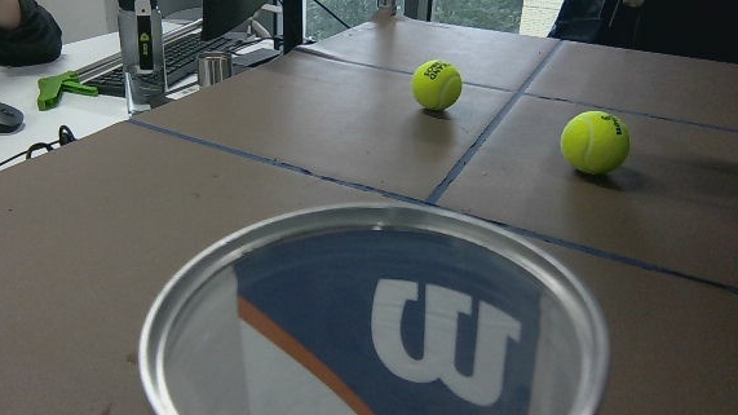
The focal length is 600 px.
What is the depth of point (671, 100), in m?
0.90
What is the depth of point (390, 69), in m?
1.00
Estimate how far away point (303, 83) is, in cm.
91.2
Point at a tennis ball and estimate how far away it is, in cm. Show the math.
Pixel: (593, 137)
Edges: (594, 111), (594, 173)
Span in the image = 173 - 111 = 62 px
Physical span ≈ 6.5 cm
Depth = focal length · physical span / span in the image = 600 · 6.5 / 62 = 62.9 cm
